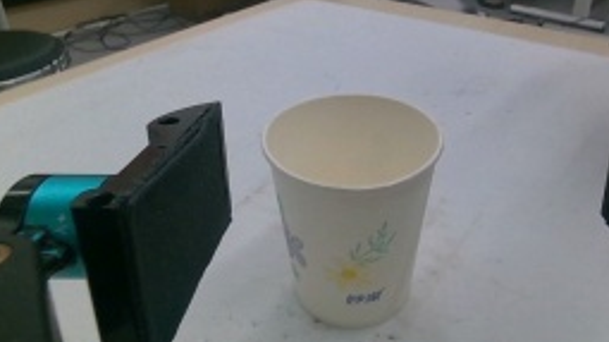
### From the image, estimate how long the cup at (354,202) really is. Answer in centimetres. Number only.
9.9

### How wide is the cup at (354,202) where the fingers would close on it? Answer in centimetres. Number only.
5.5

